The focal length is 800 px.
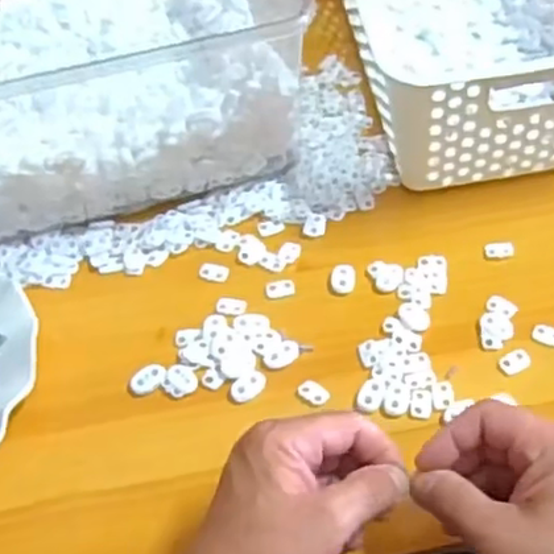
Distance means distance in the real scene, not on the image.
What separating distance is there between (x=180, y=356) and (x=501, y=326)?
207mm

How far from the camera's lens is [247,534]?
13.79 inches

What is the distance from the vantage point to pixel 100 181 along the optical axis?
0.56 metres

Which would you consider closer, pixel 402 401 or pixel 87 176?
pixel 402 401

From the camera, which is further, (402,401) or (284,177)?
(284,177)

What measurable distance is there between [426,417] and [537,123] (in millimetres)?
215

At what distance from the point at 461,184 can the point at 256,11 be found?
22.2 centimetres

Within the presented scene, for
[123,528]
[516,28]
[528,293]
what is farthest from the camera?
[516,28]

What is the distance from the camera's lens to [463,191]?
1.916 ft

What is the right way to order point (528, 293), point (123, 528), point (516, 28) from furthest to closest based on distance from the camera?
1. point (516, 28)
2. point (528, 293)
3. point (123, 528)

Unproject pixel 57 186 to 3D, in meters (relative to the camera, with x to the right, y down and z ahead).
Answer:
(-0.142, -0.057, 0.561)

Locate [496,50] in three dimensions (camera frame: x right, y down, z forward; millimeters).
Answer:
(180, -183, 654)

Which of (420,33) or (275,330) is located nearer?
(275,330)

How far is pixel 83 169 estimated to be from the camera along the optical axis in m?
0.55

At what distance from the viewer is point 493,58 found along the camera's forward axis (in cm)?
64.2

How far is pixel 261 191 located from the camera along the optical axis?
1.962ft

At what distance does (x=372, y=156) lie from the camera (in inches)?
23.82

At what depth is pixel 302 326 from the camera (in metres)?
0.52

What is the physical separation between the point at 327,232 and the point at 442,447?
22.4 centimetres

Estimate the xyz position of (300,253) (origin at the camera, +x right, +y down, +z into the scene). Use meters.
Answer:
(0.017, -0.015, 0.566)

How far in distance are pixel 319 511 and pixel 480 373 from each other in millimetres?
177

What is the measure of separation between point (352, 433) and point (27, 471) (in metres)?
0.21

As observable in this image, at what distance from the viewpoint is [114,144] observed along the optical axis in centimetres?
56.9
